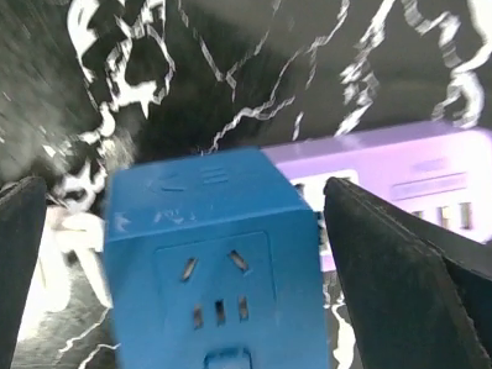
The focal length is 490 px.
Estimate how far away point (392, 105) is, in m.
0.226
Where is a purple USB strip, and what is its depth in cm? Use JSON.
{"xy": [438, 170], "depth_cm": 19.5}
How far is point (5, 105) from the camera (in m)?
0.214
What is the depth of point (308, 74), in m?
0.221
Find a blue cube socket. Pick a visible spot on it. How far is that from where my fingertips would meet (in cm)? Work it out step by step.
Where the fingertips would meet: pixel (183, 189), depth ≈ 14.9 cm
Blue cube socket: pixel (213, 269), depth ≈ 13.0 cm
Forward = object depth − fingertip depth = 13.0 − 14.9 = -1.9 cm
Right of the fingertips ≈ 0.8 cm
Down from the fingertips ≈ 1.9 cm
Straight-line distance = √(forward² + right² + down²) = √((-1.9)² + 0.8² + 1.9²) = 2.8 cm
